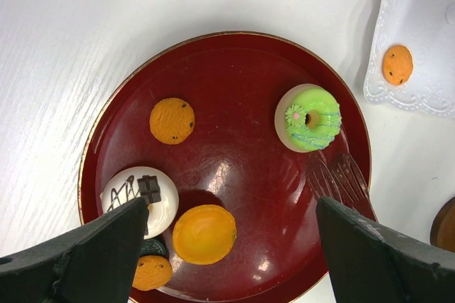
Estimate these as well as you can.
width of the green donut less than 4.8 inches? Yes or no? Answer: yes
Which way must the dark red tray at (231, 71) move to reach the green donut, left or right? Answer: right
